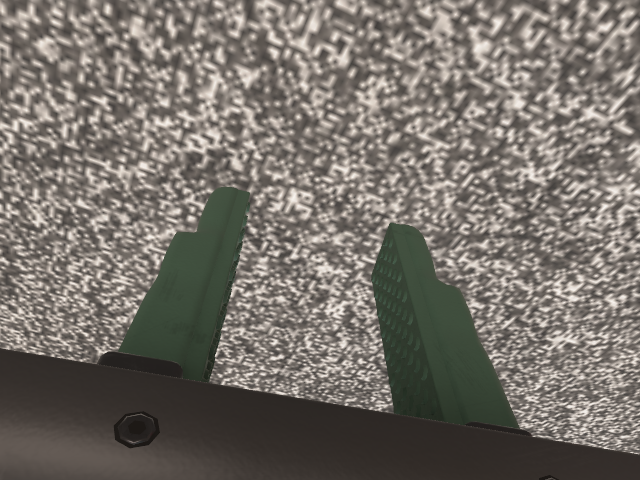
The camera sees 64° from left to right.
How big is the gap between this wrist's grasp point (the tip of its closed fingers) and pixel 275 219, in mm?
299

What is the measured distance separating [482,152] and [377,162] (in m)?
0.080

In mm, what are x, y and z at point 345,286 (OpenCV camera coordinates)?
(25, 46, 504)

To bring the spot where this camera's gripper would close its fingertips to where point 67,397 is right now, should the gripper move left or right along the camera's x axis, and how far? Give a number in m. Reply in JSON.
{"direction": "left", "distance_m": 0.026}

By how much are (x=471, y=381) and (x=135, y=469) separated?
0.210ft

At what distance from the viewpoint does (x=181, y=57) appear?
0.354 metres

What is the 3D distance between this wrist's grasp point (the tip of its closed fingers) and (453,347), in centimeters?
6.1

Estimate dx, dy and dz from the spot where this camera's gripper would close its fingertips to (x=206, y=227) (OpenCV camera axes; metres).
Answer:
(-0.025, -0.002, -0.030)

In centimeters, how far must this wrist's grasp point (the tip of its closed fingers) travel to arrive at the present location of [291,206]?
28.8

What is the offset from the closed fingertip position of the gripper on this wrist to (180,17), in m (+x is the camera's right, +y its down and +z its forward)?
(-0.089, -0.144, 0.183)

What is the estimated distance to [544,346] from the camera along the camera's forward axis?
1.825 feet

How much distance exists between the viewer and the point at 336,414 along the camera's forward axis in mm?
65

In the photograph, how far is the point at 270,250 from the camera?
1.559 ft

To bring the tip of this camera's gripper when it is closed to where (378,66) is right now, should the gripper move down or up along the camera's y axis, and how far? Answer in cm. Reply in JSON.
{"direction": "up", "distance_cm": 11.8}

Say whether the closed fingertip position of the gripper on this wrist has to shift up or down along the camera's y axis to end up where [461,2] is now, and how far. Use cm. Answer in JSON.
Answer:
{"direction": "up", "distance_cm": 14.7}

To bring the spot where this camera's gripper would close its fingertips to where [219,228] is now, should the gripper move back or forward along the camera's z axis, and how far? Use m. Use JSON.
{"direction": "back", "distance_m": 0.030}

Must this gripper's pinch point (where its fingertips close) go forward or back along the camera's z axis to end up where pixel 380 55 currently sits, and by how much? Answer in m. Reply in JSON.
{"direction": "forward", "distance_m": 0.194}

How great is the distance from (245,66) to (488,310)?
1.102ft

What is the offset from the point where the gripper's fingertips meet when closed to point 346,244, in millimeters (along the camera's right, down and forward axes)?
(26, 5, 314)

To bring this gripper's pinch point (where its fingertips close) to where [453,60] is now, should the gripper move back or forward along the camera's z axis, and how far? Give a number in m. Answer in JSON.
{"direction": "forward", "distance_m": 0.195}
